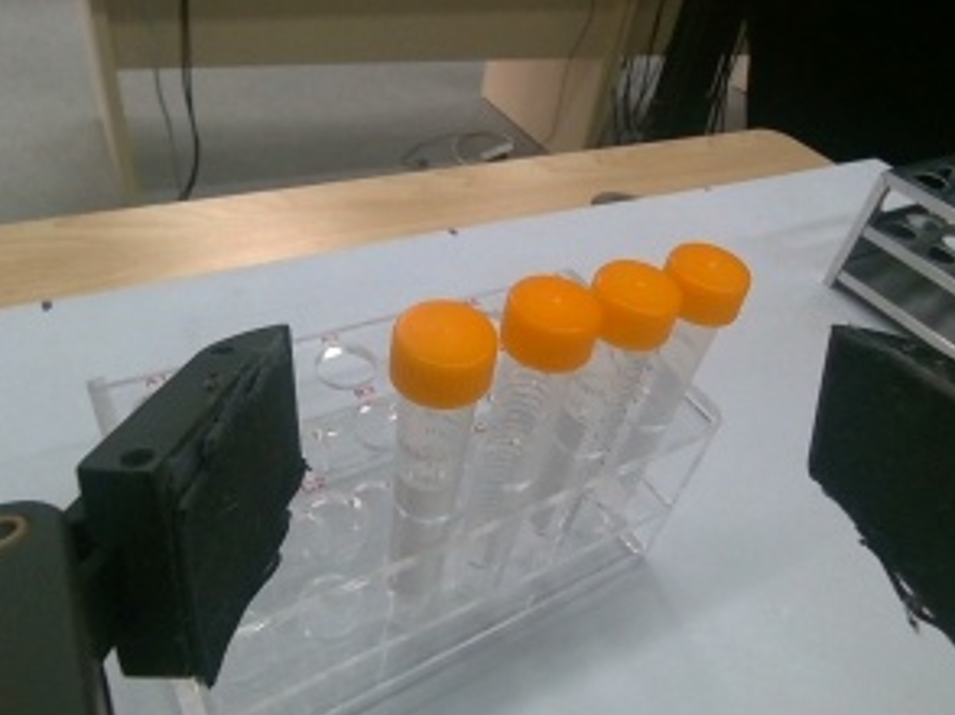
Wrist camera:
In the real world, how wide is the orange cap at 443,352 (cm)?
2.0

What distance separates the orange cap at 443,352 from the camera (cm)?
13.2

